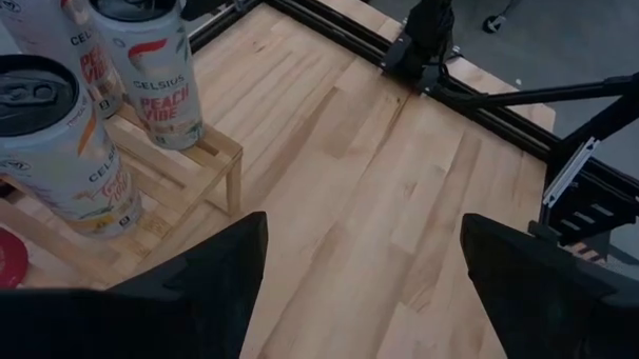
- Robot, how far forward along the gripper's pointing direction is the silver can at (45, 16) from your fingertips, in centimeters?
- It's 16.5 cm.
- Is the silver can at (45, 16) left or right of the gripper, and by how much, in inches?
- I'd say 8.6 in to the left.
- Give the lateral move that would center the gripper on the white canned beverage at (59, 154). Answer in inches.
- Close to 6.5 in to the left.
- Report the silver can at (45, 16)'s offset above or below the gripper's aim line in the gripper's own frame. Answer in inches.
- It's 3.1 in up in the gripper's frame.
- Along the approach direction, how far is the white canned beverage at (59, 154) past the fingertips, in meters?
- Looks like 0.081 m.
